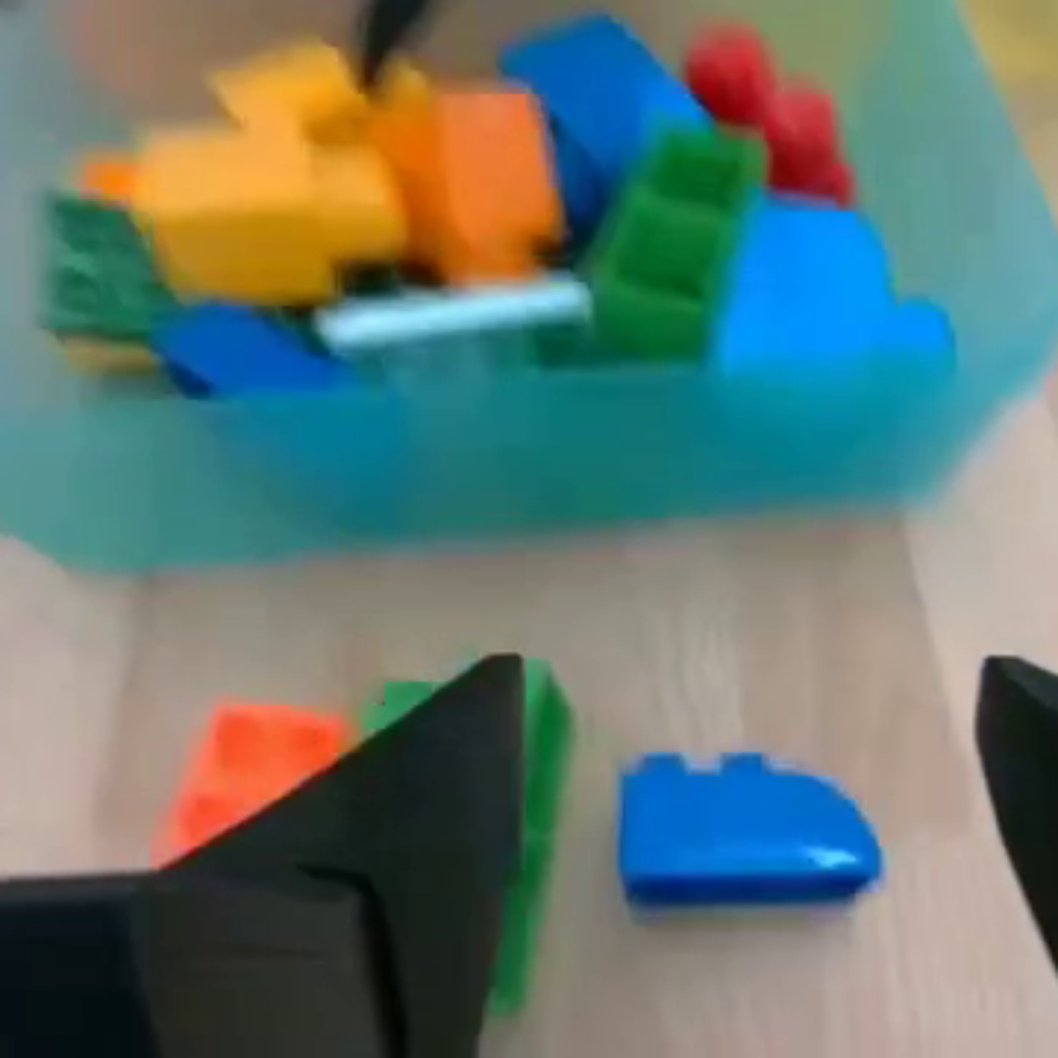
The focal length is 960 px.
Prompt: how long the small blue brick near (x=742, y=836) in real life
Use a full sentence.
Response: The length of the small blue brick near (x=742, y=836) is about 4.4 cm.

